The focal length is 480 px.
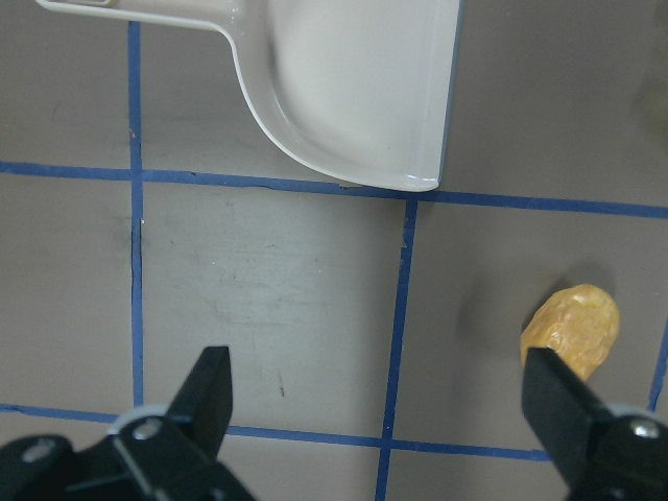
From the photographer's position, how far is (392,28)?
15.89 inches

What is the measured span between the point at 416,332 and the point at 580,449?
32.7 centimetres

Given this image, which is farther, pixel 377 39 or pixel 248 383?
pixel 248 383

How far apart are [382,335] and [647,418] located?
1.101 feet

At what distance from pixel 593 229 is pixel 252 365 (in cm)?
32.6

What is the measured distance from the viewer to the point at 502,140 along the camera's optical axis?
1.343 feet

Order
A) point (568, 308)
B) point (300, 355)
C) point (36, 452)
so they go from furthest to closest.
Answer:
point (300, 355) > point (568, 308) > point (36, 452)

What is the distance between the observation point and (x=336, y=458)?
1.485 feet

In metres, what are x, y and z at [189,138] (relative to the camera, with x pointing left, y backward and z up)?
(0.128, -0.416, 0.096)

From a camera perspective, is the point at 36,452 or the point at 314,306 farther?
the point at 314,306

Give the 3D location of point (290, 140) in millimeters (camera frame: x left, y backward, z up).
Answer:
(41, -414, 93)

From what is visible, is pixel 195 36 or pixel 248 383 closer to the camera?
pixel 195 36

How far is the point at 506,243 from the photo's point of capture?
16.63 inches

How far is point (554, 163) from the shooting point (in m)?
0.411

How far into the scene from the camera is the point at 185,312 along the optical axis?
1.426 feet

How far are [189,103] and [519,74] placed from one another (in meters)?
0.279

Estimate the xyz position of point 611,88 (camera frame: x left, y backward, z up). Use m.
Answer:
(-0.228, -0.403, 0.135)

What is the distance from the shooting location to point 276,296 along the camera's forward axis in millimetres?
432

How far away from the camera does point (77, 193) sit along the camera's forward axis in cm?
42.2

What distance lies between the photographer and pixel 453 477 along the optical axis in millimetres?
449

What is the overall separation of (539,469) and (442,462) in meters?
0.090

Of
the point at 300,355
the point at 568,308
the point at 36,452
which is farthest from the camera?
the point at 300,355

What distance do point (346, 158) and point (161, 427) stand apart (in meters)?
0.342
